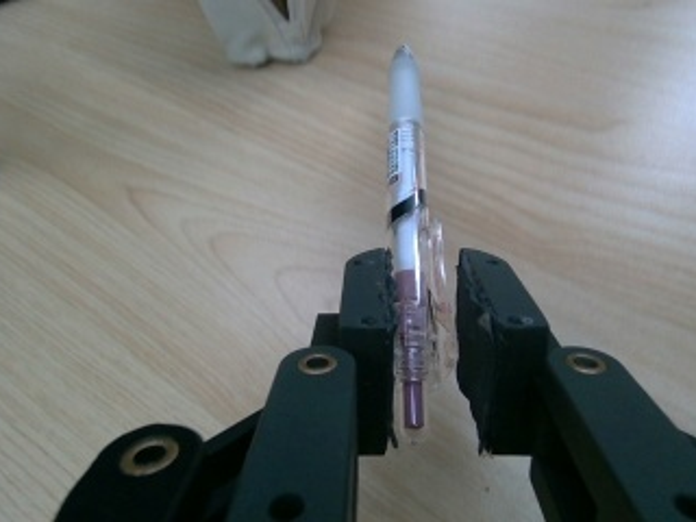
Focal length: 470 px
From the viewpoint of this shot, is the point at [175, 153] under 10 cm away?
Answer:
no
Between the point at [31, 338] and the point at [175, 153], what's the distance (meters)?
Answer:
0.087 m
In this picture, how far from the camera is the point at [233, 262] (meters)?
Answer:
0.165 m
